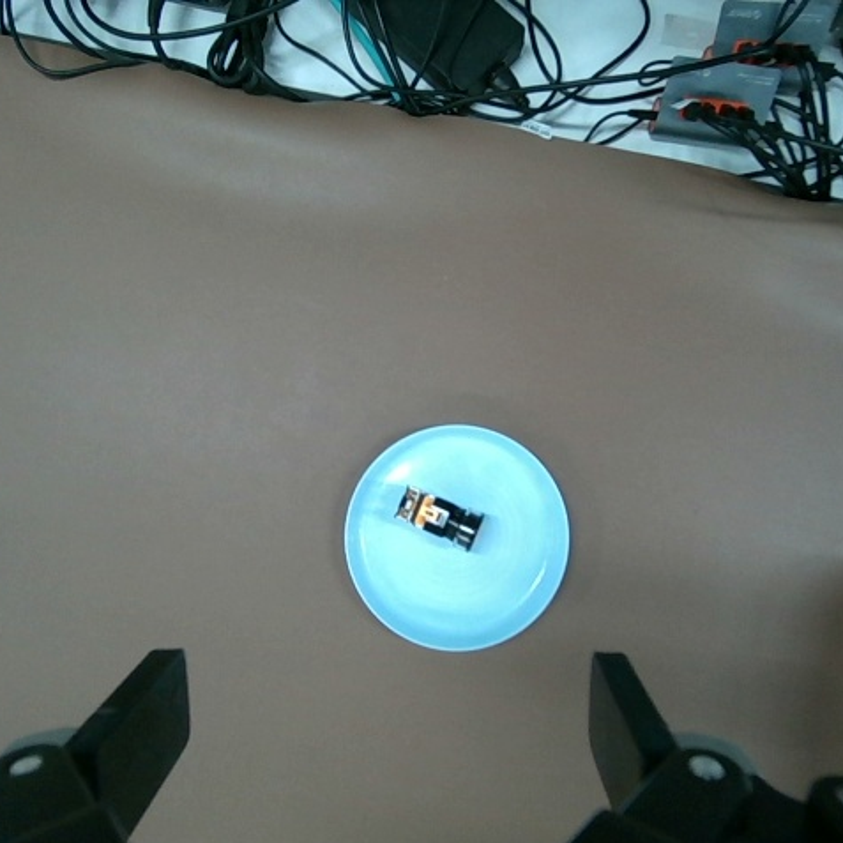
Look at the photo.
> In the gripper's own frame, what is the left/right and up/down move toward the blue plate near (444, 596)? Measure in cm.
Right by 2.0 cm, then down by 11.2 cm.
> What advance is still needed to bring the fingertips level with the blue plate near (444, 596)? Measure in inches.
Around 15.9 in.
